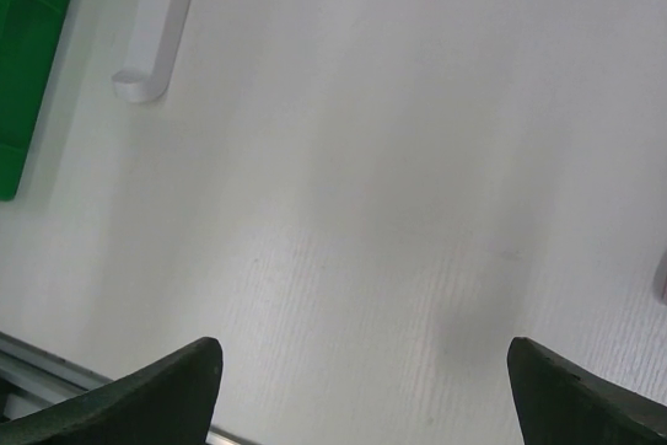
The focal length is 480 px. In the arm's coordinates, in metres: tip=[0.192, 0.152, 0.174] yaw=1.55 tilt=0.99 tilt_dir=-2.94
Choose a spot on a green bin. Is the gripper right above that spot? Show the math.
Green bin: pixel (25, 11)
Where the gripper would land: (449, 333)
Error right in the image ≈ -0.333 m
Error up in the image ≈ 0.256 m
Image right, in the arm's axes = (cos(yaw), sin(yaw)) = (cos(1.55), sin(1.55)) = (0.021, 1.000)
Image up, in the arm's axes = (-sin(yaw), cos(yaw)) = (-1.000, 0.021)
Move = error right · image right + error up · image up = -0.333 · (0.021, 1.000) + 0.256 · (-1.000, 0.021) = (-0.263, -0.328) m
Goal = tip + move = (0.192, 0.152) + (-0.263, -0.328) = (-0.071, -0.176) m
Length of the move = √((-0.263)² + (-0.328)²) = 0.420 m
Lined up (within 0.02 m)? 0.420 ≥ 0.02, so no
